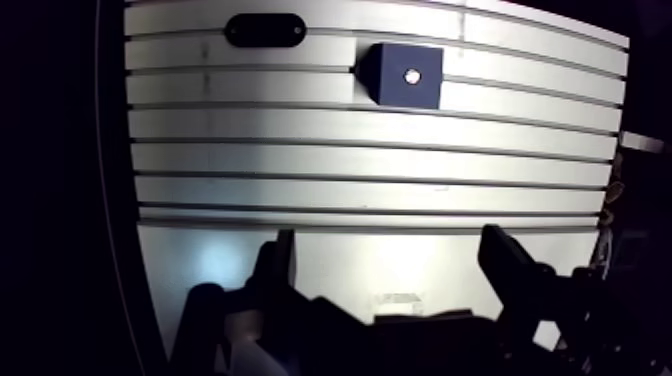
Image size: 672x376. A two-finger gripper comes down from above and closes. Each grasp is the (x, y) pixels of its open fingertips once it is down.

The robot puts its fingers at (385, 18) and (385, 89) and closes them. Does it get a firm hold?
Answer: No

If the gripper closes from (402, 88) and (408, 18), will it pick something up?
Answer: No

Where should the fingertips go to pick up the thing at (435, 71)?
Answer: [[394, 109], [399, 38]]

